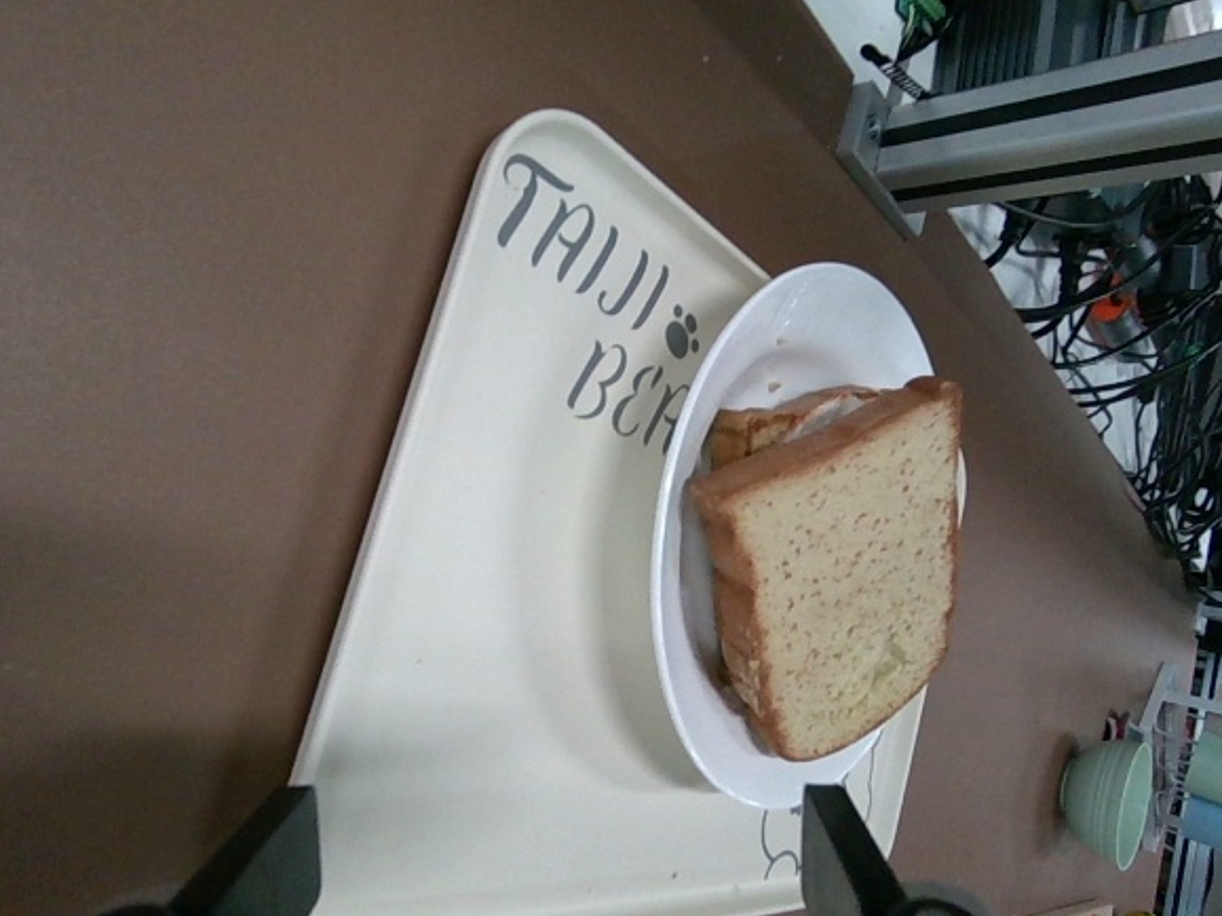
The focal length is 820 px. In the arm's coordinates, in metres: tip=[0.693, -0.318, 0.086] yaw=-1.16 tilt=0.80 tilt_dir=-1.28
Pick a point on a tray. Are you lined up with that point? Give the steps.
Tray: at (516, 800)
Where the gripper would land, going straight down: (351, 684)
Error right in the picture ≈ 0.053 m
Error up in the picture ≈ -0.058 m
Picture right, in the arm's axes = (cos(yaw), sin(yaw)) = (cos(-1.16), sin(-1.16)) = (0.399, -0.917)
Picture up, in the arm's axes = (-sin(yaw), cos(yaw)) = (0.917, 0.399)
Move = error right × picture right + error up × picture up = 0.053 × (0.399, -0.917) + (-0.058) × (0.917, 0.399) = (-0.032, -0.072) m
Target = tip + move = (0.693, -0.318) + (-0.032, -0.072) = (0.661, -0.390) m
Distance to move = √((-0.032)² + (-0.072)²) = 0.079 m
Lined up (within 0.02 m)? 0.079 ≥ 0.02, so no
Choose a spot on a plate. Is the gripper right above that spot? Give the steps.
Plate: at (826, 326)
Where the gripper would land, going straight down: (351, 684)
Error right in the picture ≈ 0.210 m
Error up in the picture ≈ 0.097 m
Picture right, in the arm's axes = (cos(yaw), sin(yaw)) = (cos(-1.16), sin(-1.16)) = (0.399, -0.917)
Picture up, in the arm's axes = (-sin(yaw), cos(yaw)) = (0.917, 0.399)
Move = error right × picture right + error up × picture up = 0.210 × (0.399, -0.917) + 0.097 × (0.917, 0.399) = (0.173, -0.154) m
Target = tip + move = (0.693, -0.318) + (0.173, -0.154) = (0.866, -0.472) m
Distance to move = √(0.173² + (-0.154)²) = 0.232 m
Lined up (within 0.02 m)? 0.232 ≥ 0.02, so no
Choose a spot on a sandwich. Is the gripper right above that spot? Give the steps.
Sandwich: at (826, 503)
Where the gripper would land, going straight down: (351, 684)
Error right in the picture ≈ 0.159 m
Error up in the picture ≈ 0.033 m
Picture right, in the arm's axes = (cos(yaw), sin(yaw)) = (cos(-1.16), sin(-1.16)) = (0.399, -0.917)
Picture up, in the arm's axes = (-sin(yaw), cos(yaw)) = (0.917, 0.399)
Move = error right × picture right + error up × picture up = 0.159 × (0.399, -0.917) + 0.033 × (0.917, 0.399) = (0.094, -0.133) m
Target = tip + move = (0.693, -0.318) + (0.094, -0.133) = (0.787, -0.451) m
Distance to move = √(0.094² + (-0.133)²) = 0.163 m
Lined up (within 0.02 m)? 0.163 ≥ 0.02, so no
